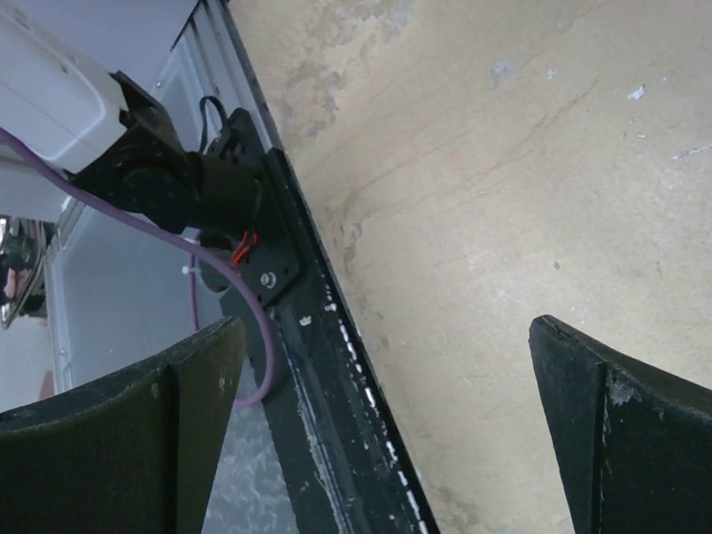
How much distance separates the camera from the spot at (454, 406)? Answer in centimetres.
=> 28.4 cm.
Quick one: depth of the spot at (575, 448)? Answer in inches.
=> 4.3 in.
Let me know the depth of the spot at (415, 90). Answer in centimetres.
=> 33.5 cm.
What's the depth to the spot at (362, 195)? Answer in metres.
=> 0.359 m.
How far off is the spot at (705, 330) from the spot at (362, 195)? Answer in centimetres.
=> 23.4 cm.
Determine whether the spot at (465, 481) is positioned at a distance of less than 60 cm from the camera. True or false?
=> True.
